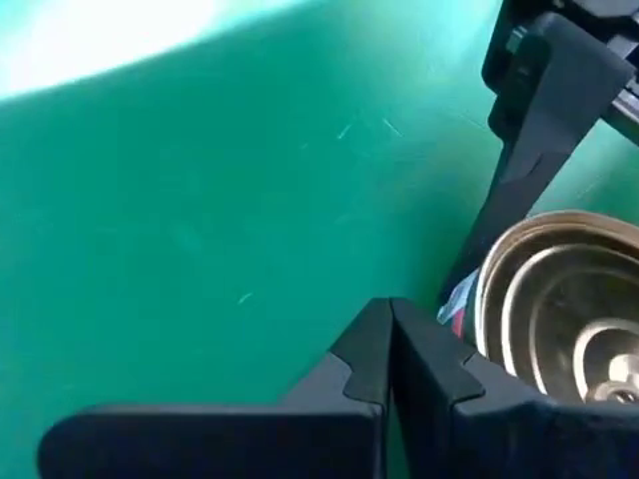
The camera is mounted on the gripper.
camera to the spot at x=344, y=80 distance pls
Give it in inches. 7.8 in
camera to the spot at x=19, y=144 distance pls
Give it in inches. 6.0 in
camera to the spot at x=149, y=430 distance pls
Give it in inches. 1.4 in
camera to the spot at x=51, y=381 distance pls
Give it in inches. 4.4 in
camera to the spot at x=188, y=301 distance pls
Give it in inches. 5.1 in
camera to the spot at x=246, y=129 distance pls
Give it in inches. 6.8 in
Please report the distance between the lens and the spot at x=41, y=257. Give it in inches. 5.2 in
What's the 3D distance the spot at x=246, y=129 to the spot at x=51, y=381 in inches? 4.2 in
